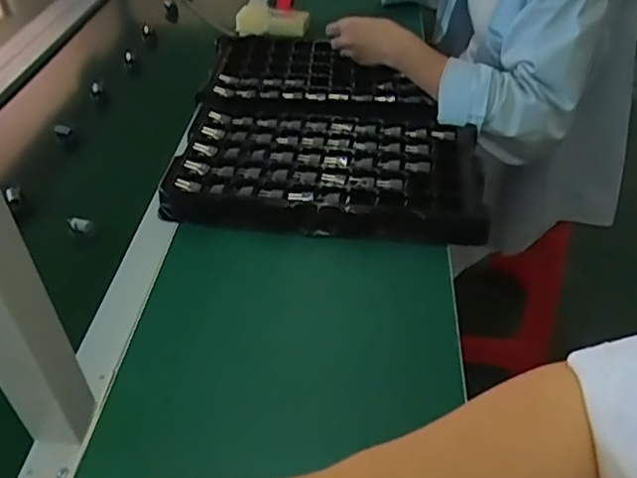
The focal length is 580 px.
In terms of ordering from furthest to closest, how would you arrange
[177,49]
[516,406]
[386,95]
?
1. [177,49]
2. [386,95]
3. [516,406]

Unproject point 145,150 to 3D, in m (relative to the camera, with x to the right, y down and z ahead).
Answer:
(-0.236, -0.121, 0.790)

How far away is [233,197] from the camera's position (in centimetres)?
64.3

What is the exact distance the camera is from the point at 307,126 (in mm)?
761

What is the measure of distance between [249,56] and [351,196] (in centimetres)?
38.2

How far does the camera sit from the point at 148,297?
57.9 cm

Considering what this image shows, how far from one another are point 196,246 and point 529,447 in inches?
15.14

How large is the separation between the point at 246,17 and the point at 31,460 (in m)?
0.846

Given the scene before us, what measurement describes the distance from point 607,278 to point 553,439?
1169mm

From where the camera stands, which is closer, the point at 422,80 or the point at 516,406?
the point at 516,406

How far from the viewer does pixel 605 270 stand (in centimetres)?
138.2

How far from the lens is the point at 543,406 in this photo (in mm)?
377

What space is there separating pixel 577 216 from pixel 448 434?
0.883 meters

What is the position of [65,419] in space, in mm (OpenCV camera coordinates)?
(-185, 132, 424)

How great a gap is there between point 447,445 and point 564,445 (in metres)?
0.080

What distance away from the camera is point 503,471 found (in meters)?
0.354

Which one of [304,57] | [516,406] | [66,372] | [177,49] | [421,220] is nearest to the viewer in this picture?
[516,406]

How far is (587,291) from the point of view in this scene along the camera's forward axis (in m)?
1.388

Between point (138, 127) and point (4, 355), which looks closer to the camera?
point (4, 355)

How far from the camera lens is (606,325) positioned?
1.465 metres

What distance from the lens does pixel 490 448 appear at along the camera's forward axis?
360mm

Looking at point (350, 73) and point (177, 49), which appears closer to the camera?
point (350, 73)

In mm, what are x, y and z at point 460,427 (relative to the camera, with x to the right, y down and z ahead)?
(87, 116, 357)
